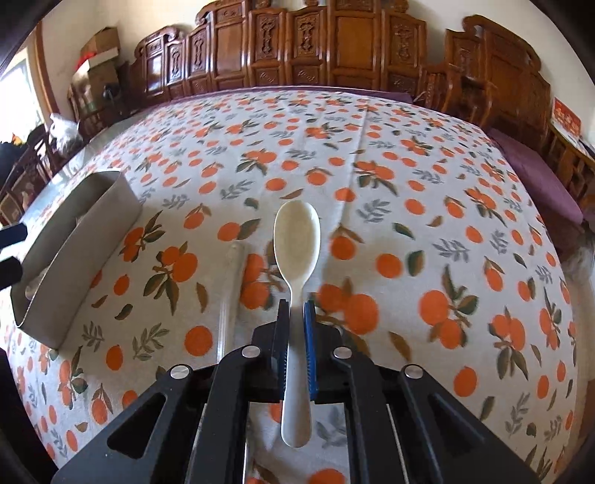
What is the distance between the camera and the spot at pixel (200,286)? A rough figure will do. Spell it out.
Sixteen centimetres
I want to know how far the spot at pixel (282,82) is from the camera. A rough figure will do. Spell it out.
Ninety-seven centimetres
What depth would a depth sensor at the camera report for the spot at pixel (394,282)? A rough figure will do. Spell it out.
Fifteen centimetres
Is the spot at pixel (251,83) in front of the spot at pixel (341,353), as seen from the camera?
No
What's the depth to the spot at pixel (212,144)? A rough figure will do. Spell it out.
Thirty centimetres
distance from the spot at pixel (200,286) to the spot at pixel (282,82)? A rough figure will do. Spell it out.
One hundred twenty-three centimetres
